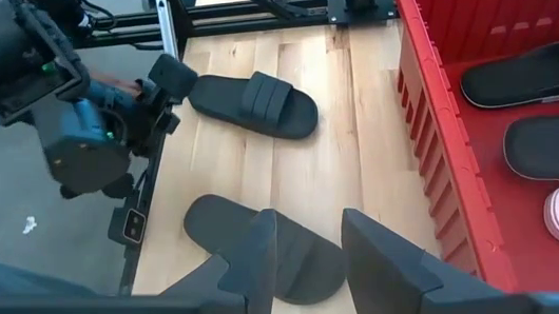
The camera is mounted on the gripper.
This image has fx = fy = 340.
If I'm looking through this camera, how far away is the spot at (493, 55)? Answer in a sentence. Answer: The estimated depth of the spot at (493, 55) from the camera is 56.3 cm.
Does the spot at (456, 142) fall at a range of less than 74 cm from the camera? Answer yes or no. Answer: Yes
The spot at (36, 240) and the spot at (544, 111): distance? Answer in a sentence. Answer: The spot at (36, 240) and the spot at (544, 111) sit about 192.3 cm from each other.
Estimate the camera's range to the spot at (36, 240). Answer in a sentence. Answer: The picture puts the spot at (36, 240) at a depth of 157.7 cm.
Compare the spot at (499, 15) with the spot at (228, 256): which one is closer to the camera? Answer in a sentence. Answer: From the camera's viewpoint, the closer of the spot at (499, 15) and the spot at (228, 256) is the spot at (228, 256).
Which object has the greater depth, the spot at (96, 41) or the spot at (544, 111)? Answer in a sentence. Answer: Ranking the spot at (96, 41) and the spot at (544, 111) by depth, the farther comes out as the spot at (96, 41).
Say how far the spot at (493, 55) is from the spot at (228, 256). Answer in a sentence. Answer: The real-world distance between the spot at (493, 55) and the spot at (228, 256) is approximately 64.0 cm.
